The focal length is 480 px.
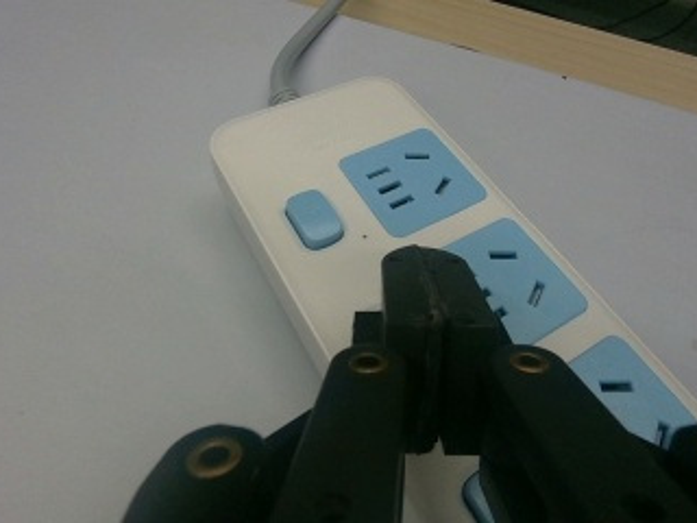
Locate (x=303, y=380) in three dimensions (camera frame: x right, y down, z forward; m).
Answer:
(-0.013, 0.034, 0.137)

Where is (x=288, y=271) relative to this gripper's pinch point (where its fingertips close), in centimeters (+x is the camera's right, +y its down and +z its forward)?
(-3.1, -0.4, 1.2)

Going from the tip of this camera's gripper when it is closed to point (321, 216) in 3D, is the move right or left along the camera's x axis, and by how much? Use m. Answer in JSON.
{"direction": "left", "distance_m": 0.023}

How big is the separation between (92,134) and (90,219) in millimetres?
45

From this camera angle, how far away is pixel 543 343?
111mm

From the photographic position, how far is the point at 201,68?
218mm

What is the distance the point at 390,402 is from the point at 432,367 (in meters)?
0.015

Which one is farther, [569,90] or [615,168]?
[569,90]

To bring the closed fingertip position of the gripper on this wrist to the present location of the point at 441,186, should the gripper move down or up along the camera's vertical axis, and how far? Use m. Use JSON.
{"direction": "up", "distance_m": 0.029}

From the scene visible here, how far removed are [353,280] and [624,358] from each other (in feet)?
0.224

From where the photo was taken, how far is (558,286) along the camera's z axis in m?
0.120

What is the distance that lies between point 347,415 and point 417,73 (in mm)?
194

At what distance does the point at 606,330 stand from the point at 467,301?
0.185 feet

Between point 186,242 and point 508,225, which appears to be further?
point 186,242

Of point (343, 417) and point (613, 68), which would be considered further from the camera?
point (613, 68)

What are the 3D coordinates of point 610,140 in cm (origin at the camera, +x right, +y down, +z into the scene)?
(11.3, -5.2, 19.5)

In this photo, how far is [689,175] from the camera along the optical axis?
0.605 feet

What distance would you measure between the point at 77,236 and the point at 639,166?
8.46 inches

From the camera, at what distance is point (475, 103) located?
0.208m

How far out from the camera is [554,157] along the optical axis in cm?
18.9

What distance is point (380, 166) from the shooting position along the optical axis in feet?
0.469

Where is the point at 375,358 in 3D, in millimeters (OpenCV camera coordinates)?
(4, 15, 71)

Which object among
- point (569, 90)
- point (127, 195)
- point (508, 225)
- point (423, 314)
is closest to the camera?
point (423, 314)

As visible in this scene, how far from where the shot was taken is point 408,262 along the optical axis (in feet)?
0.302

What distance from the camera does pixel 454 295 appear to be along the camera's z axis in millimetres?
81

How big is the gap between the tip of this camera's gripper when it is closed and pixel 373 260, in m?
0.017

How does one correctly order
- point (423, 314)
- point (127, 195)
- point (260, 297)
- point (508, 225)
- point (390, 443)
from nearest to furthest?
point (390, 443)
point (423, 314)
point (508, 225)
point (260, 297)
point (127, 195)
